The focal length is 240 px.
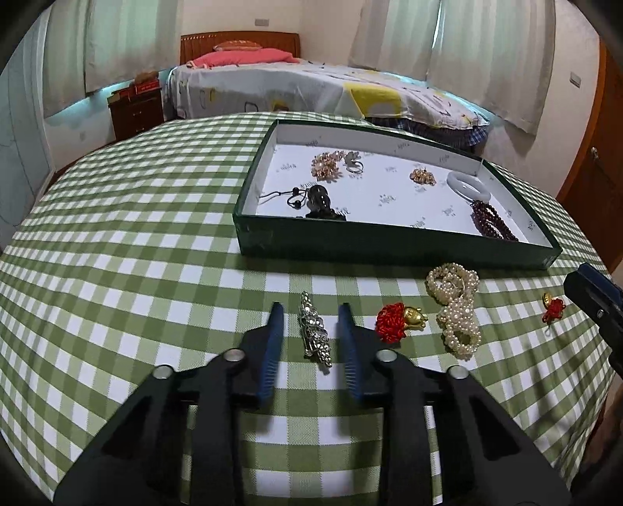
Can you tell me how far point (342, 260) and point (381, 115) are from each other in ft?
1.818

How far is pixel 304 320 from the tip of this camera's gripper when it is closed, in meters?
0.007

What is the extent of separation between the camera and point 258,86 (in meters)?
0.644

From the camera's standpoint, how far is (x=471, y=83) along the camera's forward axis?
1.042 metres

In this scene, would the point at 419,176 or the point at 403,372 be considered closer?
the point at 403,372

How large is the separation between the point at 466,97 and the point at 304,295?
1.814m

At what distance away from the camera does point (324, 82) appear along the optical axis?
0.472 metres

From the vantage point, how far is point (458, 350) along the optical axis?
4.57 inches

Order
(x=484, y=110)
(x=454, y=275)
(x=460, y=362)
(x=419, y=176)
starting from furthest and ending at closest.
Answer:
1. (x=484, y=110)
2. (x=419, y=176)
3. (x=454, y=275)
4. (x=460, y=362)

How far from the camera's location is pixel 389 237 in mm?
142

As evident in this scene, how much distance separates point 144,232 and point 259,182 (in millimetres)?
108

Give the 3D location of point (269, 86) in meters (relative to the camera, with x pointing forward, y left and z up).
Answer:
(0.607, 0.132, 0.510)

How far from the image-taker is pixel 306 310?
130 millimetres

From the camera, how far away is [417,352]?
0.391 feet

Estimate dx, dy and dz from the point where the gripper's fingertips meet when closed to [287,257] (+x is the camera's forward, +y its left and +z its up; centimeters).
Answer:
(2.8, 1.6, 3.0)

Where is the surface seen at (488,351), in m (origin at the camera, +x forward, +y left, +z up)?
(0.118, -0.118, -0.067)

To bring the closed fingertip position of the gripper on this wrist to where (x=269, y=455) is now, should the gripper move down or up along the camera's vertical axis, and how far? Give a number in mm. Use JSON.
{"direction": "down", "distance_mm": 56}

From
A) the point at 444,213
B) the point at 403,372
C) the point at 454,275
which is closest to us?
the point at 403,372

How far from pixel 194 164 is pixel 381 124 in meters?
0.509

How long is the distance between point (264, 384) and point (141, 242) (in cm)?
15.8

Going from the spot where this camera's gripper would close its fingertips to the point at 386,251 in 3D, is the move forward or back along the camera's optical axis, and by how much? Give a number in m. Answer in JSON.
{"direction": "forward", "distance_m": 0.022}

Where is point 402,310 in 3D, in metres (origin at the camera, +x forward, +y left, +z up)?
(0.128, -0.051, -0.034)

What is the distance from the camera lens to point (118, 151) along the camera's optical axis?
28.8 cm

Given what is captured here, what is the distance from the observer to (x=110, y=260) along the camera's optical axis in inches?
5.46

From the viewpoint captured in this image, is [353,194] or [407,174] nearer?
[353,194]

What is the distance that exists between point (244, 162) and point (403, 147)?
0.216 meters

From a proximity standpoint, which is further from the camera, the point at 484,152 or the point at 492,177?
the point at 484,152
